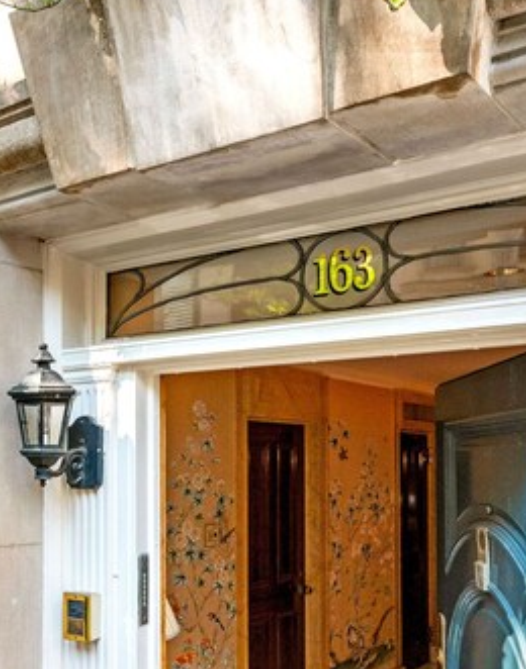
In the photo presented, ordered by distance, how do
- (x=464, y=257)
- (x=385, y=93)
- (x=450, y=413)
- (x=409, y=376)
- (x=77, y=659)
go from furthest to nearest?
1. (x=409, y=376)
2. (x=450, y=413)
3. (x=77, y=659)
4. (x=464, y=257)
5. (x=385, y=93)

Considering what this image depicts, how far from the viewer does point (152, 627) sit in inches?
112

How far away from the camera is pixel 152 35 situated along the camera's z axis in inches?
88.2

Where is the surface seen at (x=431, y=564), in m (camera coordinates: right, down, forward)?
(1.85, 2.63, 9.11)

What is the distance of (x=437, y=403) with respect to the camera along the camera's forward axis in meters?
3.55

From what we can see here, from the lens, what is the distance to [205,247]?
278 cm

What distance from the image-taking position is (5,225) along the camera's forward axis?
2.79 meters

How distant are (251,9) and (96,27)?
20.7 inches

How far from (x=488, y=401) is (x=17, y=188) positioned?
5.92 ft

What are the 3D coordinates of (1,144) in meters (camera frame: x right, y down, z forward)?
(-0.88, -0.63, 2.59)

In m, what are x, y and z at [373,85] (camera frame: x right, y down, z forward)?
(0.24, -0.56, 1.96)

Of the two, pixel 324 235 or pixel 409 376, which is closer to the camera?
pixel 324 235

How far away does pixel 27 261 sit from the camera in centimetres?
291

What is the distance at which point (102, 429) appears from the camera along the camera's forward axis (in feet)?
9.34

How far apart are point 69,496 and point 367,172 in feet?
5.09

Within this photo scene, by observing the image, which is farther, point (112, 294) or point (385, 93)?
point (112, 294)

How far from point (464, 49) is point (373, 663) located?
7.11m

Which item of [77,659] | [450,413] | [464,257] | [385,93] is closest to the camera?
[385,93]

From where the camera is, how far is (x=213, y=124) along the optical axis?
2.17m

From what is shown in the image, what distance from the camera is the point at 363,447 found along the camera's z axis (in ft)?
25.9

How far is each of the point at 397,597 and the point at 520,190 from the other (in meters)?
6.94

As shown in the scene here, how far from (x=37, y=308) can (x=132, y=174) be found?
0.87 metres

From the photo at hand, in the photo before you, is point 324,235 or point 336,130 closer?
point 336,130
